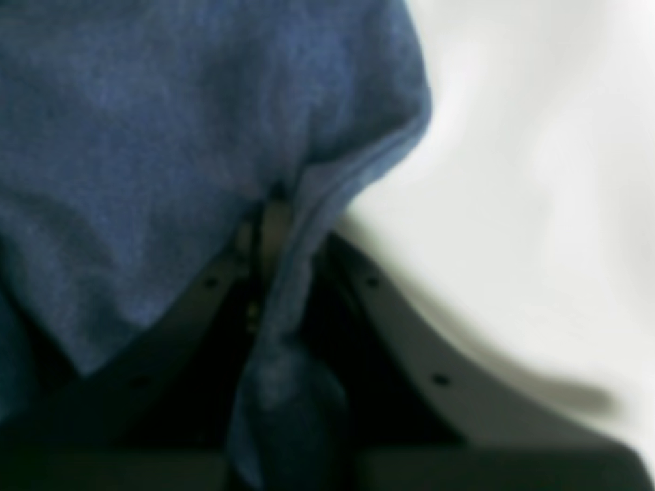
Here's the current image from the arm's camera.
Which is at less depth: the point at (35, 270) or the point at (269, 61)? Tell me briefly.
the point at (269, 61)
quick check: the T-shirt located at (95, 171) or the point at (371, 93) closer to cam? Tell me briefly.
The point at (371, 93).
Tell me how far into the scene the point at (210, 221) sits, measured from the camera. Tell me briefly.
Roughly 118 mm from the viewpoint.
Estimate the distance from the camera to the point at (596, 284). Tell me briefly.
Maybe 109 mm.
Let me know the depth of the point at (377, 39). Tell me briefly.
About 100 mm from the camera.
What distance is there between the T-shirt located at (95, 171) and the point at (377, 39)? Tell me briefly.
Around 101 mm, point to point.
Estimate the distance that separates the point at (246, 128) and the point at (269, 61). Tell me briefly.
I'd say 19 mm.
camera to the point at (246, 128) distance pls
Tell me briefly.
109 mm.
